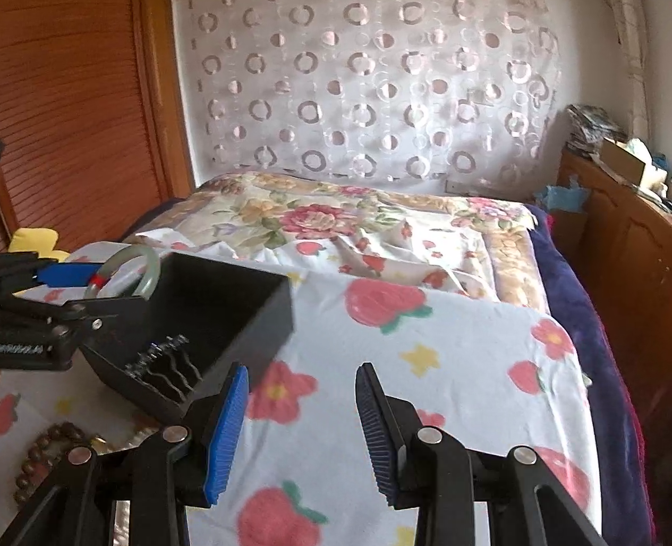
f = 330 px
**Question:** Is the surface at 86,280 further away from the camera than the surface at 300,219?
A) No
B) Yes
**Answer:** A)

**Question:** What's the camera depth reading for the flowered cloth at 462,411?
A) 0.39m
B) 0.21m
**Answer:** B)

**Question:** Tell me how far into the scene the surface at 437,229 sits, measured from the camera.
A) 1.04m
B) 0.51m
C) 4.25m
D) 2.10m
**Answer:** A)

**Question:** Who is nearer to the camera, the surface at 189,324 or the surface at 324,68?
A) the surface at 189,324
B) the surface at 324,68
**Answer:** A)

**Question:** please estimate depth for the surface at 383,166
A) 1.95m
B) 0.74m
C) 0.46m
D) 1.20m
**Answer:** A)

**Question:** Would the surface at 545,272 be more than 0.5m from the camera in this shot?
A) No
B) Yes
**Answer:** B)

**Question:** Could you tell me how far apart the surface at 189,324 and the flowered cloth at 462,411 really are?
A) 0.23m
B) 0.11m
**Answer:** A)

